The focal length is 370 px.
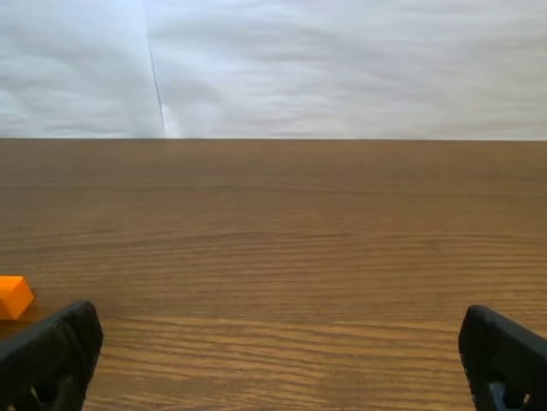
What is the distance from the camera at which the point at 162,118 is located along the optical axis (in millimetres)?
633

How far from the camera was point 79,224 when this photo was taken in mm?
441

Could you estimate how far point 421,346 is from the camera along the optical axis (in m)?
0.289

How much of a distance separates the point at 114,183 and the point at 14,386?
1.602 ft

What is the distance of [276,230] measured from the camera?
0.424 metres

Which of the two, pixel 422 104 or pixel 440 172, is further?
pixel 422 104

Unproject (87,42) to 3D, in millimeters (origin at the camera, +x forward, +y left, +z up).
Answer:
(574, 285, 249)

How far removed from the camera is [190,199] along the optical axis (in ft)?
1.582

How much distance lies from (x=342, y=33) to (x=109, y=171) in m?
0.396

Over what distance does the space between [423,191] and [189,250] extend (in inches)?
12.07

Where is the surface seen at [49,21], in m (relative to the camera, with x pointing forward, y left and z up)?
(0.560, 0.334, 0.275)

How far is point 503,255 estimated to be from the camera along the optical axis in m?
0.378

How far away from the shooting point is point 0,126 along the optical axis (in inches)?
26.05

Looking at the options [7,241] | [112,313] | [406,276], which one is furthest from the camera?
[7,241]

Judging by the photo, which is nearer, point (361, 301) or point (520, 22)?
point (361, 301)

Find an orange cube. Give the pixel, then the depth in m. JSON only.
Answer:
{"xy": [3, 296], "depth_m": 0.310}

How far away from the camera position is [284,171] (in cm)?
54.0

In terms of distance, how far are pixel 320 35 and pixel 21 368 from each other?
1.851ft
